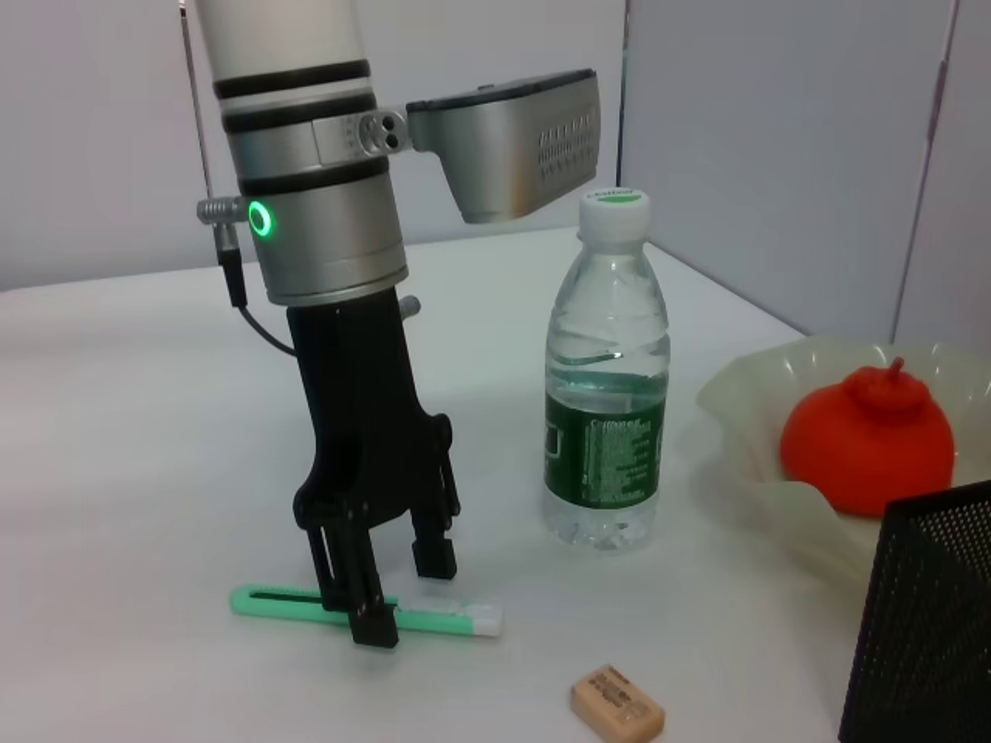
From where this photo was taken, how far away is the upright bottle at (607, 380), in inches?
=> 17 inches
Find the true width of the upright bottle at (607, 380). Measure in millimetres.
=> 58 millimetres
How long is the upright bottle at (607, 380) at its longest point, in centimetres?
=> 18 centimetres
